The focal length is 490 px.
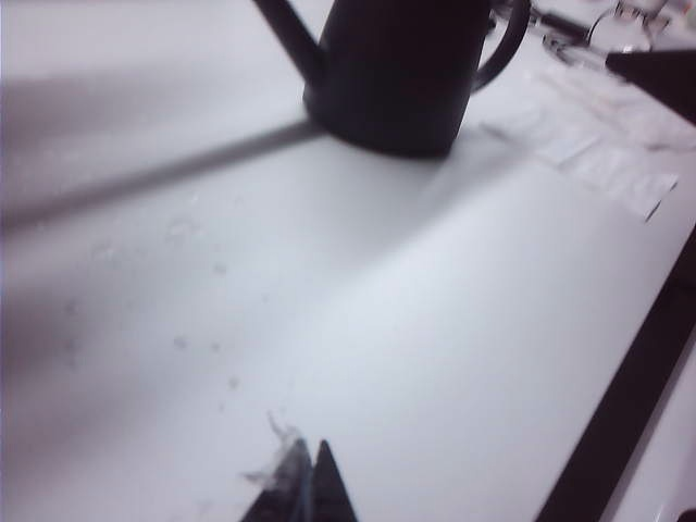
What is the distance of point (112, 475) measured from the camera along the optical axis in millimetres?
181

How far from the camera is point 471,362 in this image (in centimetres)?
26.7

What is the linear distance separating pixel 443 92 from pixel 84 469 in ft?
1.127

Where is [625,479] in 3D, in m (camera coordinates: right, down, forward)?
(0.129, 0.104, 0.238)

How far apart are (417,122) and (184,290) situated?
0.238 metres

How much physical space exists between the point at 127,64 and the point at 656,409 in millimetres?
456

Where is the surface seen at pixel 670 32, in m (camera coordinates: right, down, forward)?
(0.811, -0.597, 1.277)

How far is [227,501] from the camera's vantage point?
0.185m

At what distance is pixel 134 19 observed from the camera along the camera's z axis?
1.588 feet

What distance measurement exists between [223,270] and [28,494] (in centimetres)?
13.2

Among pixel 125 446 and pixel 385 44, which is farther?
pixel 385 44

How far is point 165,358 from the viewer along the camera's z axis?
222 mm

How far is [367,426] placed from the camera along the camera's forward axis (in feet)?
0.729

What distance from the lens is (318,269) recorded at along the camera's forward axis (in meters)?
0.290

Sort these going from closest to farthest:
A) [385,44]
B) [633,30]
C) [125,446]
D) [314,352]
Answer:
[125,446], [314,352], [385,44], [633,30]

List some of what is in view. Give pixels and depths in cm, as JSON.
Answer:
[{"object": "dark strip", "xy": [630, 401], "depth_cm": 27.6}, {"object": "can", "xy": [397, 65], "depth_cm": 37.0}]

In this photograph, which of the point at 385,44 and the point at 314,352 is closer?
the point at 314,352

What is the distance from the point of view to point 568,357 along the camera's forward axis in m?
0.290
